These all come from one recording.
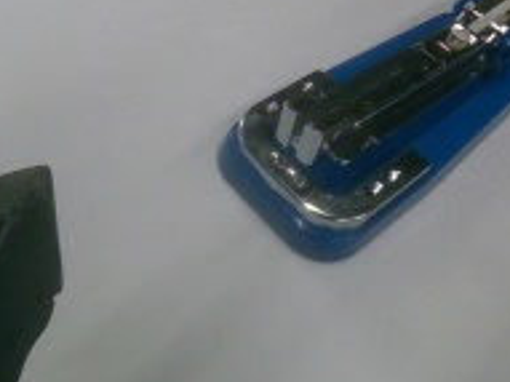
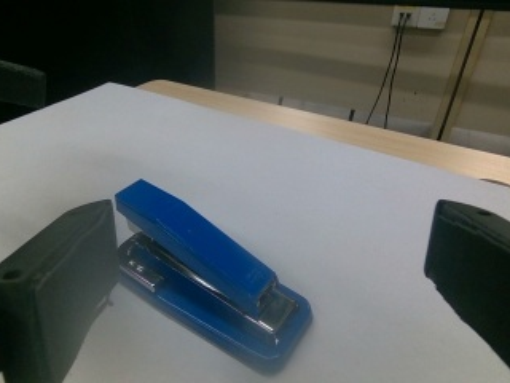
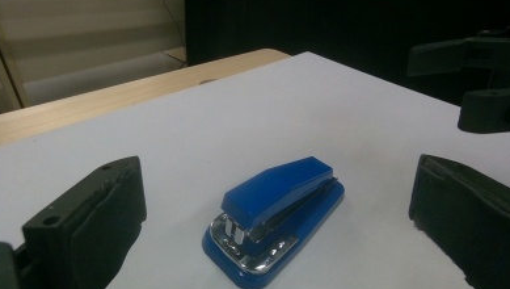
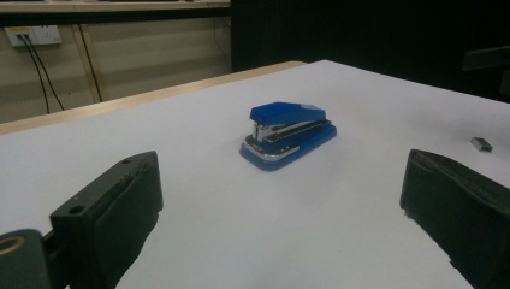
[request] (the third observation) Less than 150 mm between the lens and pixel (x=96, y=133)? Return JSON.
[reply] {"estimate": false}
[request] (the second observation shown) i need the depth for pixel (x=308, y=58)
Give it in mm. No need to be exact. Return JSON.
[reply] {"estimate_mm": 1463}
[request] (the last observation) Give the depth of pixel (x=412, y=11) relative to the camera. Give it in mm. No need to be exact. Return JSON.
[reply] {"estimate_mm": 793}
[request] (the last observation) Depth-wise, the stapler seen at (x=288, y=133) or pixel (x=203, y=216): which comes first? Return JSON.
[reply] {"estimate": "pixel (x=203, y=216)"}
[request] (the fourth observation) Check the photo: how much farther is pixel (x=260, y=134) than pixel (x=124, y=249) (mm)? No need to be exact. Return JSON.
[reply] {"estimate_mm": 215}
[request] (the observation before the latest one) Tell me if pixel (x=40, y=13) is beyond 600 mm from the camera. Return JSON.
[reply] {"estimate": true}
